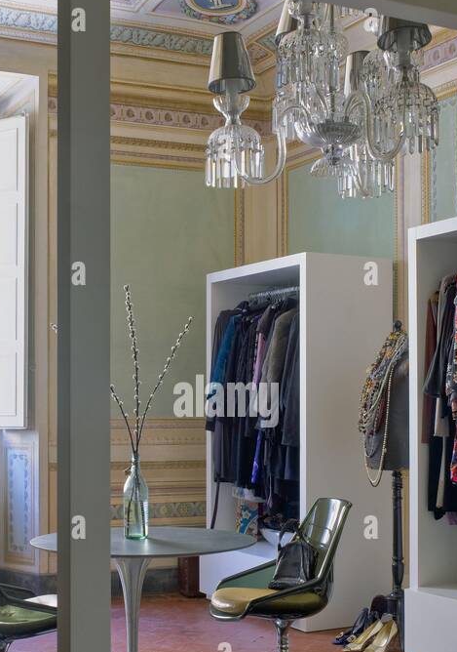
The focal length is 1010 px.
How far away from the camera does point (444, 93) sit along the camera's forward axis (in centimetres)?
580

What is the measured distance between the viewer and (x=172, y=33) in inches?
270

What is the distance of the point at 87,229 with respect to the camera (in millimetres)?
1722

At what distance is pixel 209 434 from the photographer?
6.73m

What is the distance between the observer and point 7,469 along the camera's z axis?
674 centimetres

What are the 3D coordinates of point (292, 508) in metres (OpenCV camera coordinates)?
(0.39, 1.09, 5.98)

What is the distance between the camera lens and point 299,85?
3337 millimetres

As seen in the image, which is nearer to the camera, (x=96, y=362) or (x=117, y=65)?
(x=96, y=362)

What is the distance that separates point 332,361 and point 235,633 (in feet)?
5.29

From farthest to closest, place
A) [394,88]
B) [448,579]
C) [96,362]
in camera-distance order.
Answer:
[448,579], [394,88], [96,362]

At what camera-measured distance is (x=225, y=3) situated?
6.38m

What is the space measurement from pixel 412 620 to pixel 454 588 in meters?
0.26

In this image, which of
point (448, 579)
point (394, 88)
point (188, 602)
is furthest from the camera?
point (188, 602)

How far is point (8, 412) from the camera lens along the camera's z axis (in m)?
6.40

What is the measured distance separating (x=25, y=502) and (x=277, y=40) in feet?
13.0

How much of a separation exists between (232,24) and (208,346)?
6.72 ft

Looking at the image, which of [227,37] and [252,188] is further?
[252,188]

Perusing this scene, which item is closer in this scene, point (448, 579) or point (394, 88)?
point (394, 88)

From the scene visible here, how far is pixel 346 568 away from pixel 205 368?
211 centimetres

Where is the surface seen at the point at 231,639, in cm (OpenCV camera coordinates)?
(2, 170, 532)

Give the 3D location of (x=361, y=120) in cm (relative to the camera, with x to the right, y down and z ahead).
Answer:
(44, -68, 346)

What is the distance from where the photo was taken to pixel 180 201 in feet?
23.2

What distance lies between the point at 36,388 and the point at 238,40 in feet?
10.9
